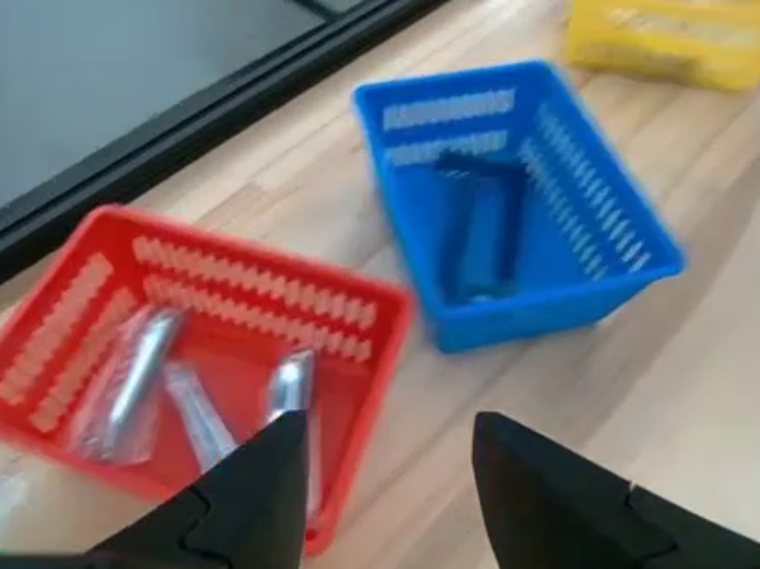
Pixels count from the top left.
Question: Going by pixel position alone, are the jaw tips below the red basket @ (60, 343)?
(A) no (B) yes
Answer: (B) yes

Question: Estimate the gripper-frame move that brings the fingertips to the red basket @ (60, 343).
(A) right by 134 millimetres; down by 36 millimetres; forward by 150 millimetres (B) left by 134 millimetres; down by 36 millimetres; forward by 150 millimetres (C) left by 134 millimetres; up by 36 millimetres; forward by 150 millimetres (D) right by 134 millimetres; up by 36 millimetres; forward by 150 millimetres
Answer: (B) left by 134 millimetres; down by 36 millimetres; forward by 150 millimetres

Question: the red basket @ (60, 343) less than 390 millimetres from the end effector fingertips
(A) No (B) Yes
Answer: (B) Yes

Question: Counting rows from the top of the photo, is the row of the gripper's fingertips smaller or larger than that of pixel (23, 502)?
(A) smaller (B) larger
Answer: (A) smaller

